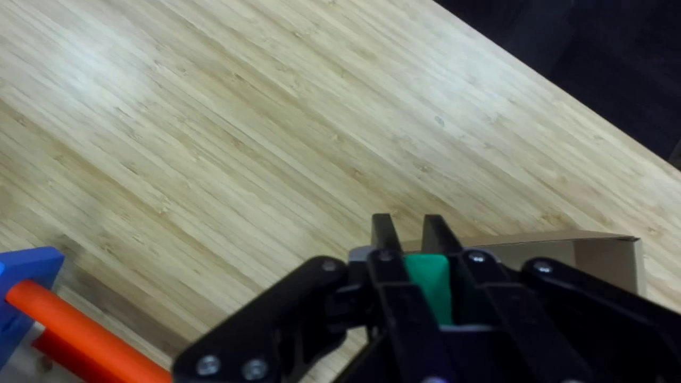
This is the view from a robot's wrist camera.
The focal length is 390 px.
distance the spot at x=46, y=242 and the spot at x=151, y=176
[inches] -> 4.4 inches
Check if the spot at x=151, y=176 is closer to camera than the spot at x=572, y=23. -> Yes
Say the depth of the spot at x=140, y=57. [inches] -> 13.7 inches
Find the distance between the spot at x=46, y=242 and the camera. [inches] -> 13.7 inches
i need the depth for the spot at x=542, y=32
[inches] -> 49.3 inches
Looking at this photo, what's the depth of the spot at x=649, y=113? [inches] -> 48.7 inches
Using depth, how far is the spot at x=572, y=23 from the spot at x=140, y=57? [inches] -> 53.6 inches
